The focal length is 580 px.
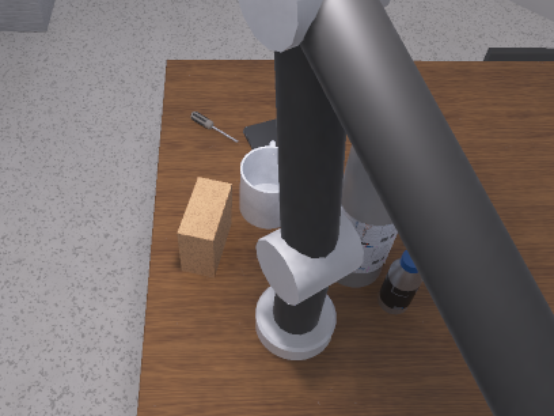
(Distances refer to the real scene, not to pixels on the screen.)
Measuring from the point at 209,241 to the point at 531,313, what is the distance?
1.536ft

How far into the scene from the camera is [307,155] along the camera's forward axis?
518 mm

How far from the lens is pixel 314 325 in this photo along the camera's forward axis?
29.75 inches

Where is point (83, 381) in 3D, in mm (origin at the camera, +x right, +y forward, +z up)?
(-571, 1655, -511)

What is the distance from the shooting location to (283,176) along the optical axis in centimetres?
55.5

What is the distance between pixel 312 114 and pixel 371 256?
33.9 centimetres

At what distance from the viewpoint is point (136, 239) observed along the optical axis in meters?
1.968

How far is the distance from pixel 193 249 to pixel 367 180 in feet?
0.863

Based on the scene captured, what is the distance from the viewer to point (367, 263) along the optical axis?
2.602ft

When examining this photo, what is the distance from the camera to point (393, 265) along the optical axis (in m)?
0.774

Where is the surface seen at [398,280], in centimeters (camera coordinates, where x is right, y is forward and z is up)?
(15.8, 76.3, -9.5)

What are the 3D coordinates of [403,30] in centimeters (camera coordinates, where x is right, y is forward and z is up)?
(58.5, 276.9, 81.9)

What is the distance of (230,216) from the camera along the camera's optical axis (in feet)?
2.847

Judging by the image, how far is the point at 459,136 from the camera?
1.048 metres

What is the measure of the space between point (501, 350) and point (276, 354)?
440mm

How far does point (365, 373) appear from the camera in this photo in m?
0.768
